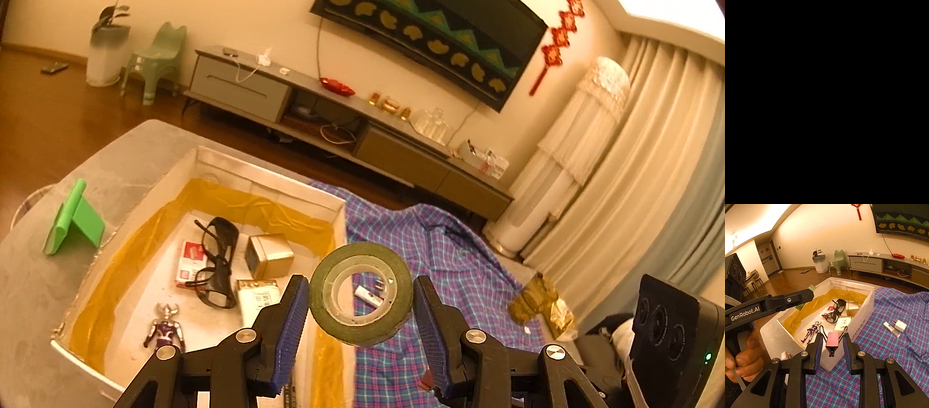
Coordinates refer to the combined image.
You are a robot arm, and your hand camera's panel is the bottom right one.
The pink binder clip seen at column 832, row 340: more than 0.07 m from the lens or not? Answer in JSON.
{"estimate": true}

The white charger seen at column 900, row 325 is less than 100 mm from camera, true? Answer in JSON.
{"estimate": false}

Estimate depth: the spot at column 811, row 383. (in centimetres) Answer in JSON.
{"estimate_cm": 22.0}

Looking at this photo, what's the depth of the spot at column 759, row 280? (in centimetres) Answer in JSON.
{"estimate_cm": 320.5}

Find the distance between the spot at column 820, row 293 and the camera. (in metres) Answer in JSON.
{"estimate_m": 0.440}

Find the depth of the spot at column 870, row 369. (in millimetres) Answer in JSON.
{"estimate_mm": 55}

